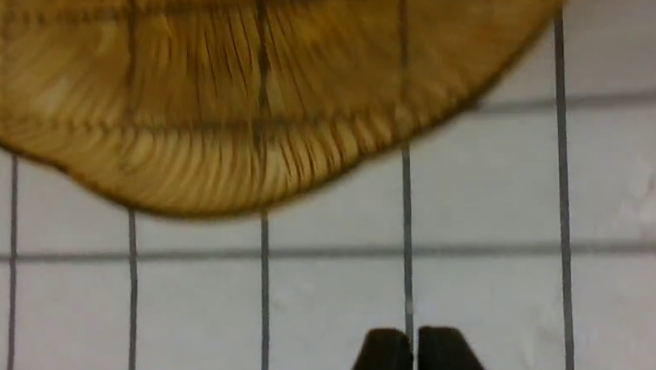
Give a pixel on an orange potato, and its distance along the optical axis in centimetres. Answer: No orange potato in view, so I can't say.
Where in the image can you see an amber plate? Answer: (235, 37)
